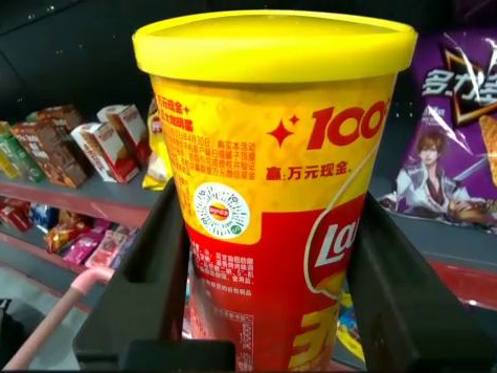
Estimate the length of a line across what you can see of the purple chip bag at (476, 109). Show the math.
Physical span ~ 22.0 cm
Endpoints: (476, 28), (476, 226)
Span in the image = 226 - 28 = 198 px
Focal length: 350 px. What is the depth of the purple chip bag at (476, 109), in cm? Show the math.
Distance = focal length * physical span / span in the image = 350 * 22.0 / 198 = 38.9 cm
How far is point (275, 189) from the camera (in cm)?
7.1
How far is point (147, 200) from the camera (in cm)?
69.7
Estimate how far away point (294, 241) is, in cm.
7.8
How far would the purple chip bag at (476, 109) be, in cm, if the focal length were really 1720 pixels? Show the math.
Distance = focal length * physical span / span in the image = 1720 * 22.0 / 198 = 191.1 cm
